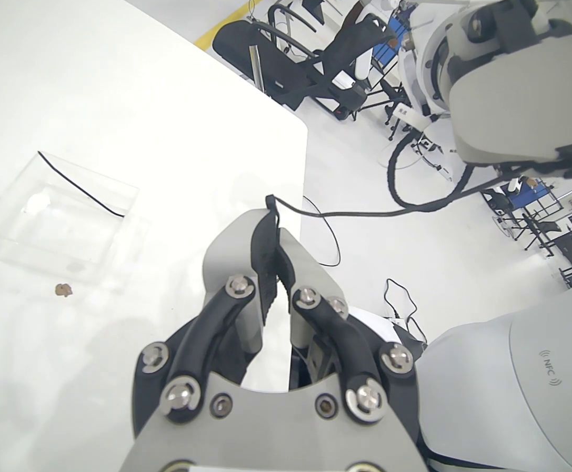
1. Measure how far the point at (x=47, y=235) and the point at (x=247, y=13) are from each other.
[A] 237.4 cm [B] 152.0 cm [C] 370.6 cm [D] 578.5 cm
C
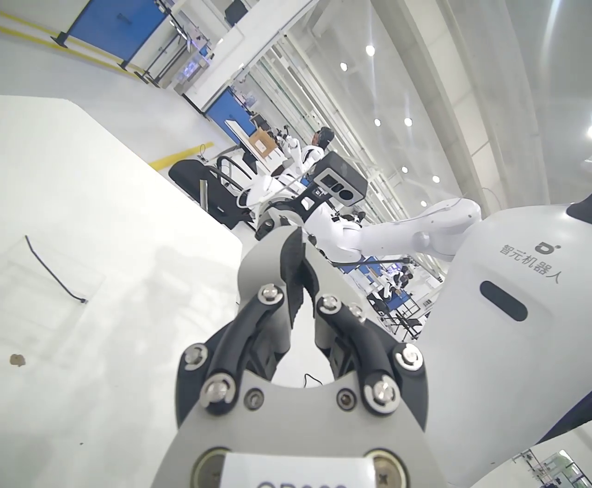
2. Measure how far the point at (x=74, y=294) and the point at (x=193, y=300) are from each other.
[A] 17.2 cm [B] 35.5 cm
A
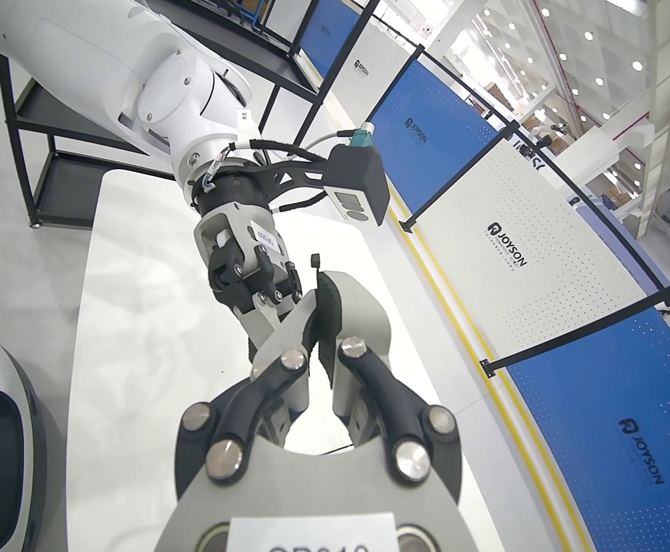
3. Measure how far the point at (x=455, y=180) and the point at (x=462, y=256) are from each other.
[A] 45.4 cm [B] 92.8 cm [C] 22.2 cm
A
